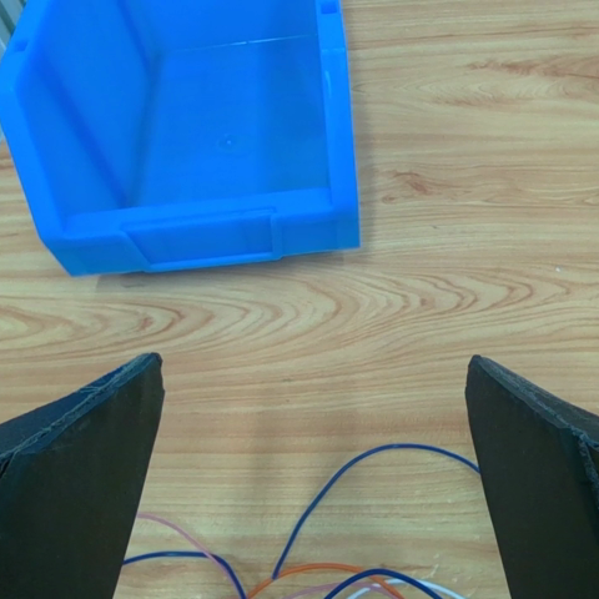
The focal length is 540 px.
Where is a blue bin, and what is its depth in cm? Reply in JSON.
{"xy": [174, 109], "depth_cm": 38.0}
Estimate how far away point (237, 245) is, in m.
0.269
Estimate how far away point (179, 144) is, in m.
0.360
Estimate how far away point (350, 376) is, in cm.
26.4
